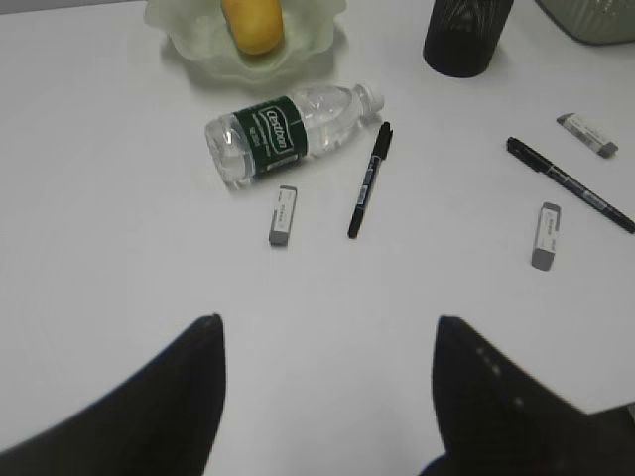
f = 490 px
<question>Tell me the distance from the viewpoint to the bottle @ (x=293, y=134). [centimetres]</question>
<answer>Roughly 43.3 cm</answer>
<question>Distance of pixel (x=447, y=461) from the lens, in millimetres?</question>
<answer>Roughly 333 mm</answer>
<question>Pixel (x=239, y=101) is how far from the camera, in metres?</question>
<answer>Roughly 0.519 m</answer>
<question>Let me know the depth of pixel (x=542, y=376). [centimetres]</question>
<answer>Roughly 36.7 cm</answer>
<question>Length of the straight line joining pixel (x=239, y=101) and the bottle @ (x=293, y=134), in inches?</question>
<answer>Roughly 4.6 in</answer>
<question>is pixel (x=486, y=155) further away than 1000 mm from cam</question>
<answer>Nope</answer>
